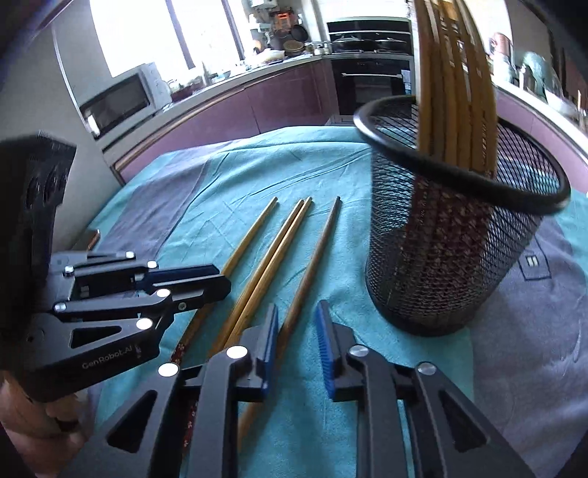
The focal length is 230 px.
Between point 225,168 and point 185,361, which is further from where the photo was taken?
point 225,168

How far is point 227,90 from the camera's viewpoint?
73.6 cm

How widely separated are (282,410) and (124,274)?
0.419 ft

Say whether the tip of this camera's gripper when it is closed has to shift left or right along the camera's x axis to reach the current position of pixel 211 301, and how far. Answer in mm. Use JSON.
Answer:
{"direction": "left", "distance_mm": 54}

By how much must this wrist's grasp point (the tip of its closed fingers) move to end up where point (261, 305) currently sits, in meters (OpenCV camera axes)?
(-0.023, -0.005, 0.009)

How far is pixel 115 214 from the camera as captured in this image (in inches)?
11.27

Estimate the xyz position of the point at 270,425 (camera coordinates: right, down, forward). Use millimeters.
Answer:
(-13, 88, 92)

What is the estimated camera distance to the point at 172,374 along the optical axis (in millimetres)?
62

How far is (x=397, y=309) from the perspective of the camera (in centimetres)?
10.5

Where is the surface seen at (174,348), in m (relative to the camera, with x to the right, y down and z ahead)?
(-0.083, 0.063, 0.129)

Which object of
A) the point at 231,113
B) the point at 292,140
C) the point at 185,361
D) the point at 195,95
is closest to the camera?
the point at 185,361

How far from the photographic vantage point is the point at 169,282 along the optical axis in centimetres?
11.8

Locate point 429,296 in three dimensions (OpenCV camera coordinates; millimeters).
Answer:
(59, 18, 86)

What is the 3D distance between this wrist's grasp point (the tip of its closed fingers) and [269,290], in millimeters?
27

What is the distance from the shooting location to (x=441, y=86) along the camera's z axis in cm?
6.7

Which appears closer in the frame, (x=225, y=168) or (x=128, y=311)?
(x=128, y=311)

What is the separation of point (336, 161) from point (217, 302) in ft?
0.58

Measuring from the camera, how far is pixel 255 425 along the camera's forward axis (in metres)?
0.09

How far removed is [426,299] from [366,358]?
0.132ft

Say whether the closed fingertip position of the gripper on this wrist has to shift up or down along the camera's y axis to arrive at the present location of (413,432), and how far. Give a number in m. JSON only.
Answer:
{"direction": "down", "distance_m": 0.021}

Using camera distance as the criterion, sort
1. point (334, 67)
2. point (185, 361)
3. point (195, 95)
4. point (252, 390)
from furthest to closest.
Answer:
point (334, 67) → point (195, 95) → point (185, 361) → point (252, 390)

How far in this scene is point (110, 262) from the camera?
0.12 metres

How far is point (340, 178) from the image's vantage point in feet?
0.67

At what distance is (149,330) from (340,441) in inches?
4.02

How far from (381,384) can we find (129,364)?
0.10 metres

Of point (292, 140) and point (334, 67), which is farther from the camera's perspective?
point (334, 67)
